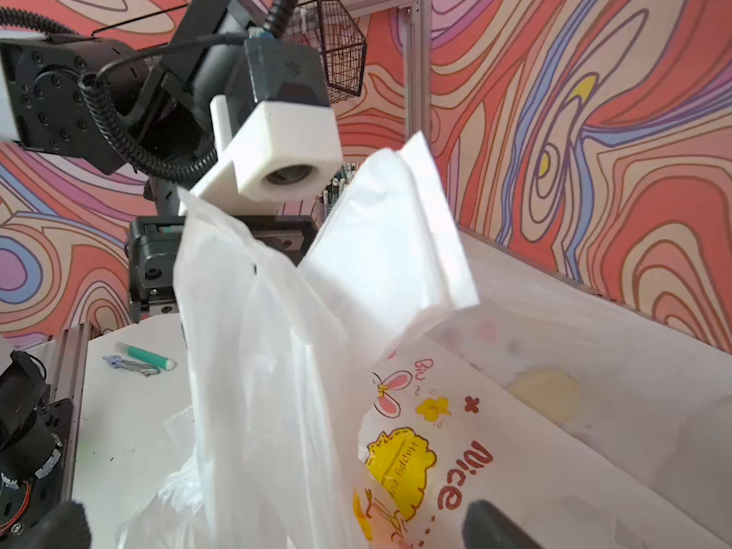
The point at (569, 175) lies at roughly 0.660 meters from the camera.
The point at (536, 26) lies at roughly 0.634 meters from the camera.
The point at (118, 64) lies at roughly 0.216 meters from the camera.
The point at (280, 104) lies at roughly 0.141 meters from the camera.
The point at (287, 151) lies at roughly 0.140 meters from the camera.
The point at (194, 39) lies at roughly 0.219 meters from the camera.
